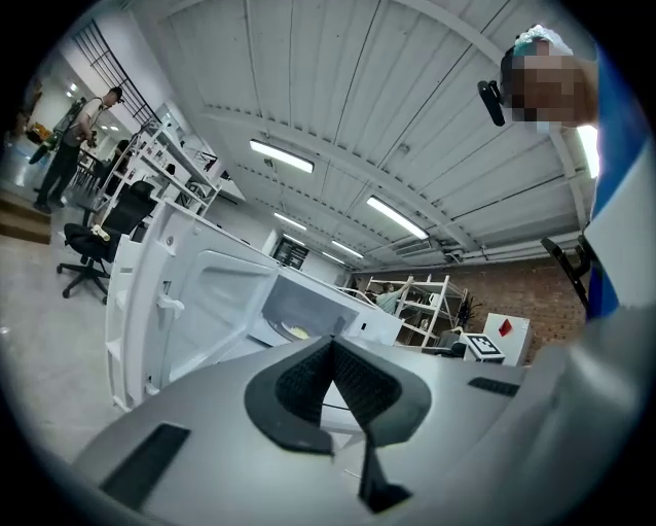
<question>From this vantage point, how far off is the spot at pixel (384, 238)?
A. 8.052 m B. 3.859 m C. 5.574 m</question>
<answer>B</answer>
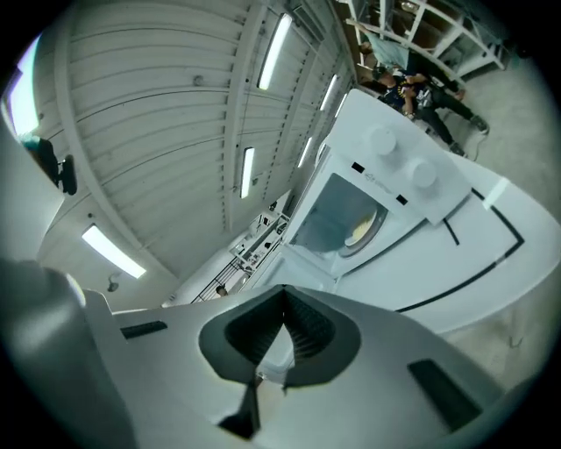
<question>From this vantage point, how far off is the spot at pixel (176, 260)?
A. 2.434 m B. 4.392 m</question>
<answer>A</answer>
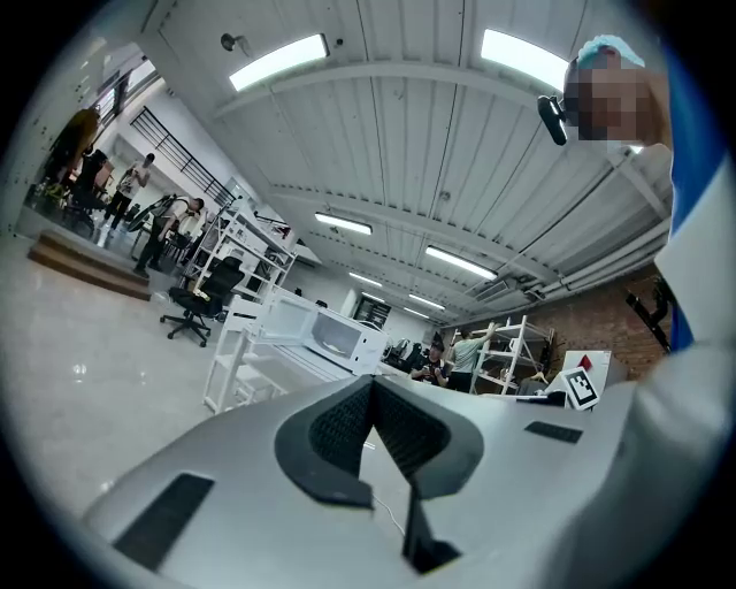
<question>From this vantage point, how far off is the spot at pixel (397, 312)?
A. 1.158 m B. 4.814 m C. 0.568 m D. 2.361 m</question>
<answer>B</answer>
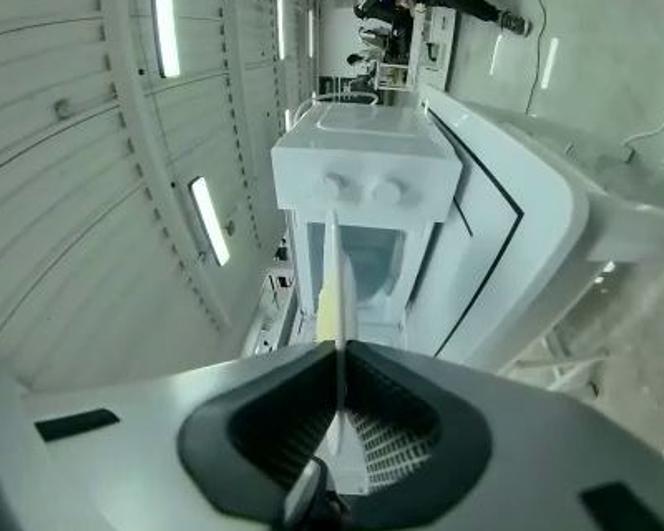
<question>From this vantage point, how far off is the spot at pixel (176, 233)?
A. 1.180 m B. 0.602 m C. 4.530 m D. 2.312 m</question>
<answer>D</answer>
